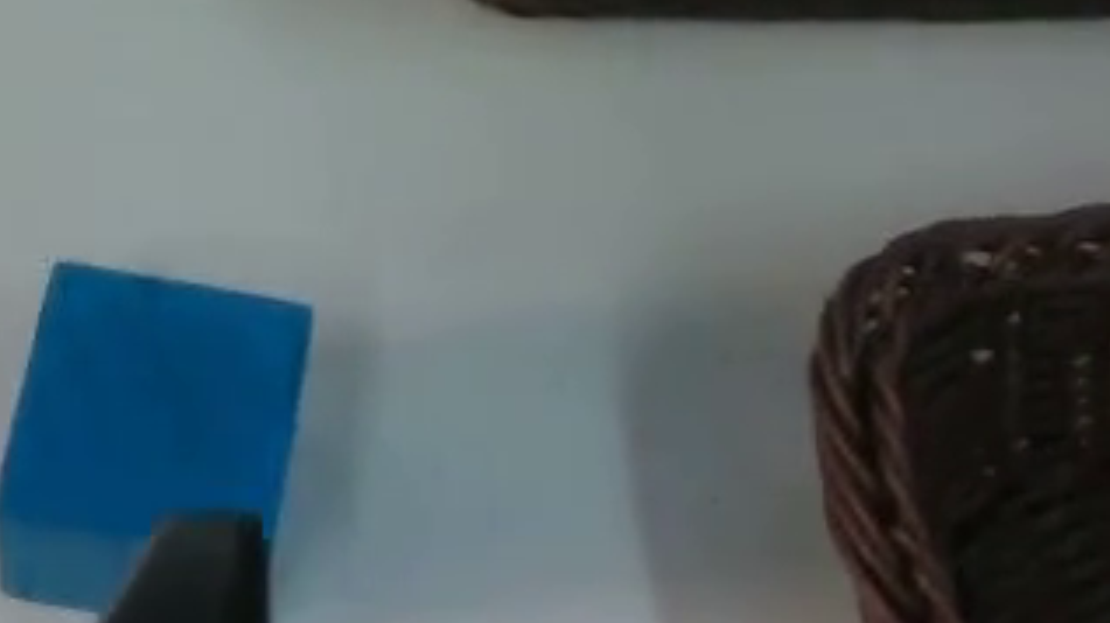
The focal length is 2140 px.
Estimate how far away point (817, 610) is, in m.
0.421
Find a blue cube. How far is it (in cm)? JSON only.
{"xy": [159, 383], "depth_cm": 38.1}
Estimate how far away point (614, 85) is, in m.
0.478
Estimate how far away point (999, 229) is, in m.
0.399
